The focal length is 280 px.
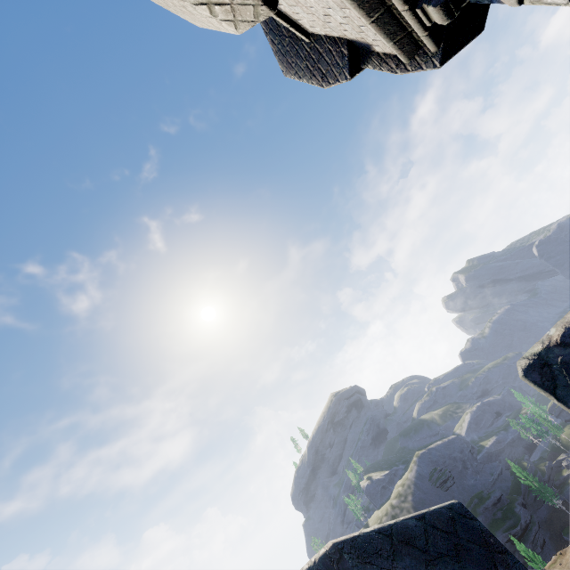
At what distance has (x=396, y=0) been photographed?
109 inches

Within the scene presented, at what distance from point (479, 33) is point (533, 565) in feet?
317

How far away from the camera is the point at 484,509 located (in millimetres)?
76188

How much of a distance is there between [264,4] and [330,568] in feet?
16.9

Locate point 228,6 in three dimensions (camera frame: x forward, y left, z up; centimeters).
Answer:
(323, 64, 316)

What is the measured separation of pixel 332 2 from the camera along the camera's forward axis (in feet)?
10.3

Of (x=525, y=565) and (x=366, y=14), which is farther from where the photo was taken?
(x=525, y=565)

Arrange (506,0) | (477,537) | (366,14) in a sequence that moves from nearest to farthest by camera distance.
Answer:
(477,537) → (506,0) → (366,14)

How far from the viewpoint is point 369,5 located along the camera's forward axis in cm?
293

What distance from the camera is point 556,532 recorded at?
234ft

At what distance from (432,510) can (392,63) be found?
5271mm

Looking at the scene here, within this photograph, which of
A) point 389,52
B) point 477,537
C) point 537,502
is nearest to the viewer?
point 477,537

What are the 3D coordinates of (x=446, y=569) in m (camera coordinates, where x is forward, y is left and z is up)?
(1.93, -1.09, -1.92)

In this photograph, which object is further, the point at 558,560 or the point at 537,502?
the point at 537,502

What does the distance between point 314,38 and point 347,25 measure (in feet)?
3.59

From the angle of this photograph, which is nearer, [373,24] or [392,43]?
[373,24]

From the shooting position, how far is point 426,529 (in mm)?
2098

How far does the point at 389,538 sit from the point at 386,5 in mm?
4779

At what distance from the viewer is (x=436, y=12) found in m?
2.81

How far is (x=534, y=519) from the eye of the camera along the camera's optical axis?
7225 cm

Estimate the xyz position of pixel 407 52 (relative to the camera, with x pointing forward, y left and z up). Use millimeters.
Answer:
(3688, -1584, 3002)

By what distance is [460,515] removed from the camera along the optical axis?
2.28 meters

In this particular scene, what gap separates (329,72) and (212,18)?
6.78 feet
